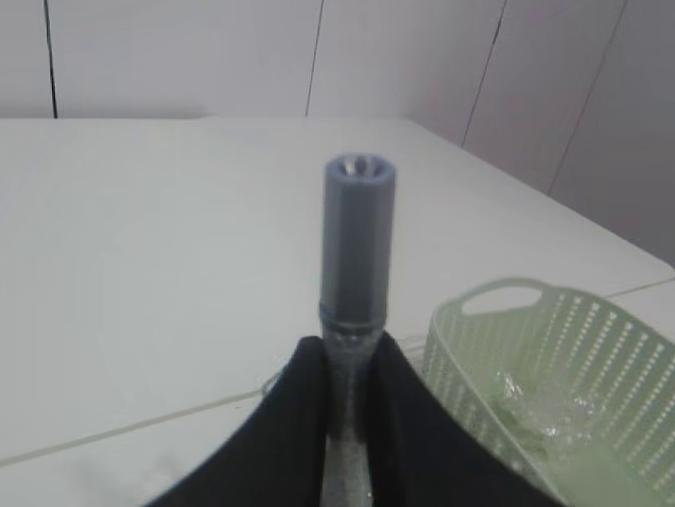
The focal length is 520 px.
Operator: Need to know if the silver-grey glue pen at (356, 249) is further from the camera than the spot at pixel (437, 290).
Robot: Nope.
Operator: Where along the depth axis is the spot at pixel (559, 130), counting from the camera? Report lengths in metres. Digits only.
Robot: 1.236
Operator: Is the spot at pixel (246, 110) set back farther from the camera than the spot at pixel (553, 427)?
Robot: Yep.
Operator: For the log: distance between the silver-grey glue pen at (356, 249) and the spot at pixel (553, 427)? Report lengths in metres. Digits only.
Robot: 0.301
